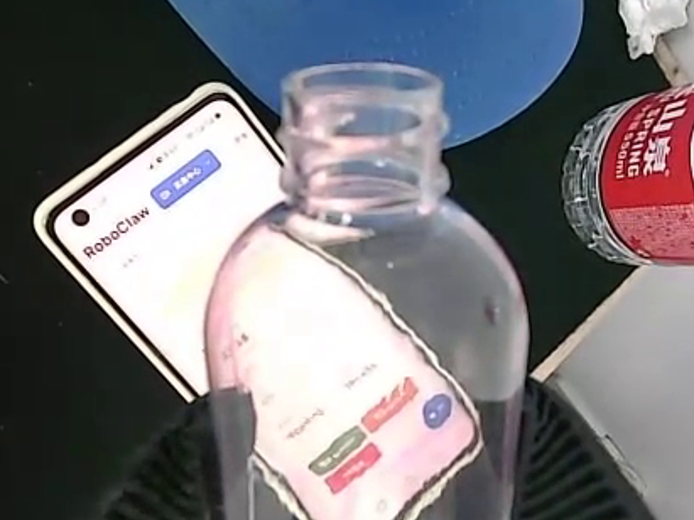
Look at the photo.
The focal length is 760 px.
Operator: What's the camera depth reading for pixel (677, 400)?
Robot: ~37.6 cm
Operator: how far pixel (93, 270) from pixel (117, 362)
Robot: ~3.0 cm
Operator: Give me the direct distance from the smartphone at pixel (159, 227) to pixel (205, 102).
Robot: ~4.3 cm
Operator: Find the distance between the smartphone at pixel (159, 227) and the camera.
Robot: ~25.3 cm
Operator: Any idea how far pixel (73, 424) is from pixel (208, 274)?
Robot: ~6.4 cm
